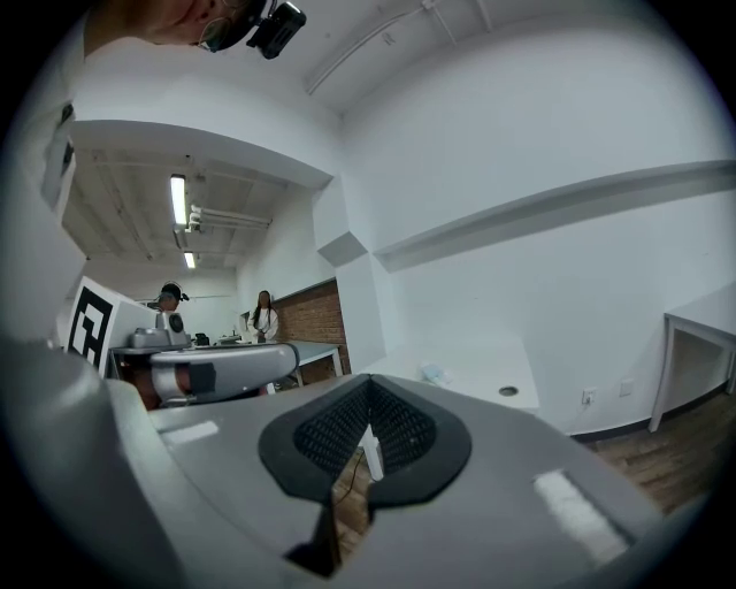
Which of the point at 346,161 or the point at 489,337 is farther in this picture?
the point at 346,161

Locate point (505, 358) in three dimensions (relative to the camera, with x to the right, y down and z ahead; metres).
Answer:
(0.606, 0.312, 0.652)

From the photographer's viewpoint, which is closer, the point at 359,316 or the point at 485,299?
the point at 485,299

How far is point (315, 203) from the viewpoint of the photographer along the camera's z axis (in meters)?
1.35

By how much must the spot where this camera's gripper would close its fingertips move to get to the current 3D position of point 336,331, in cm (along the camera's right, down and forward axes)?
(-37.2, 38.2, 165.5)

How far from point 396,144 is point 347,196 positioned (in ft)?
1.71

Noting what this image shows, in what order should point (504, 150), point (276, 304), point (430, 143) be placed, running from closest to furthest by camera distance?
1. point (504, 150)
2. point (430, 143)
3. point (276, 304)

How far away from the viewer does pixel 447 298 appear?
40.34 inches

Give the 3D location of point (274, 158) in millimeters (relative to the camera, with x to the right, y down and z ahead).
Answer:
(-662, -889, 910)

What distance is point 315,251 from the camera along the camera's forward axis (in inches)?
68.26

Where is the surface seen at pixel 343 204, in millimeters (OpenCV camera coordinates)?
(-203, -594, 1120)

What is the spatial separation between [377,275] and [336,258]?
0.38 metres

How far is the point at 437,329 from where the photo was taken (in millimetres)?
1068

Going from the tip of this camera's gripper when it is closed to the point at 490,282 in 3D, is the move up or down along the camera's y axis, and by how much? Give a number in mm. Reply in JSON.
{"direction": "up", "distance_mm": 96}

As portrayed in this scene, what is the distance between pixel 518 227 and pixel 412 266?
689mm

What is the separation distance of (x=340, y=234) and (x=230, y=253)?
4569mm

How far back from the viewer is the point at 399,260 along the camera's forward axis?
1.24 m

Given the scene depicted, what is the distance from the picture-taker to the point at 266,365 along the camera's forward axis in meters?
0.10

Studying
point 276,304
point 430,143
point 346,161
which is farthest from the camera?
point 276,304

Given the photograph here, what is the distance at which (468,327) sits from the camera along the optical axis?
94.4 centimetres

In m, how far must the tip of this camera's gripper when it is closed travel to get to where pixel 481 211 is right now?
0.95

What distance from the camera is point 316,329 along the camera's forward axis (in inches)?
78.38

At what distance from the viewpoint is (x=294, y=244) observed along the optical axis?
2035mm

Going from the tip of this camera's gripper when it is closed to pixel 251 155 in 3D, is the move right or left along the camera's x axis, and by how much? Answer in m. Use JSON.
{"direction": "left", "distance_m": 0.783}

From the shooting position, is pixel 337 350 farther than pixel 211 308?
No

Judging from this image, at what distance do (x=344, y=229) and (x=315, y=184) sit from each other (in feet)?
1.81

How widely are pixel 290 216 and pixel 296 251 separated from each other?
572 millimetres
